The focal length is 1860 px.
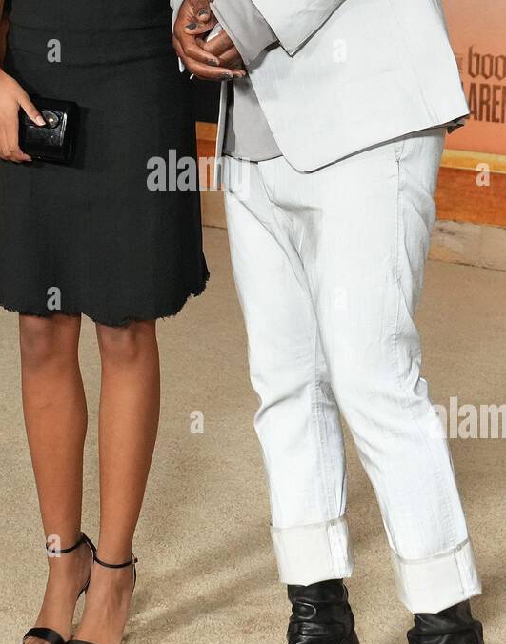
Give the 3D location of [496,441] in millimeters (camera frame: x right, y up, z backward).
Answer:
(620, -303, -4786)

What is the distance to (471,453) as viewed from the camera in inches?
184

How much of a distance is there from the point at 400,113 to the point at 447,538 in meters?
0.64

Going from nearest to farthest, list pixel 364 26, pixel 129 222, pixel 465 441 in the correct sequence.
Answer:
pixel 364 26, pixel 129 222, pixel 465 441

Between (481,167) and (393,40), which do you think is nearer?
(393,40)

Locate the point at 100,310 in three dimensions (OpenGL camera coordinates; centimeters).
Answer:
(-26, 2, -323)

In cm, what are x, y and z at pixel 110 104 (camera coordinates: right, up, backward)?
(-24, 37, -317)

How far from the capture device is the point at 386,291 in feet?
9.03

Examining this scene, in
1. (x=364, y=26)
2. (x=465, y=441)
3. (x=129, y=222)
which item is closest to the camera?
(x=364, y=26)

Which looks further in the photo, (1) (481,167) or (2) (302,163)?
(1) (481,167)

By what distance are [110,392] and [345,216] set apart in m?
0.75

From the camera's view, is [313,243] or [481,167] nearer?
[313,243]

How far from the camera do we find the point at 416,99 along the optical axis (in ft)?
8.82

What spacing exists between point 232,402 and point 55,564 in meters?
1.75

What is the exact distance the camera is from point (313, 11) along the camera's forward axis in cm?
264

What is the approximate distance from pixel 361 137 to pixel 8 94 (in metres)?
0.69

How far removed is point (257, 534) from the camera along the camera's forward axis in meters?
4.04

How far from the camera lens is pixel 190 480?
4.39 m

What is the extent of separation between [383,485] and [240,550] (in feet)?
3.91

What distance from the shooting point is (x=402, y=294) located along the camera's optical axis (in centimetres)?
277

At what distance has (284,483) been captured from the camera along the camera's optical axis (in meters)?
3.02

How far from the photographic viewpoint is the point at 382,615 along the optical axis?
11.7 feet

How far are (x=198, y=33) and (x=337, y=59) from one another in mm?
207
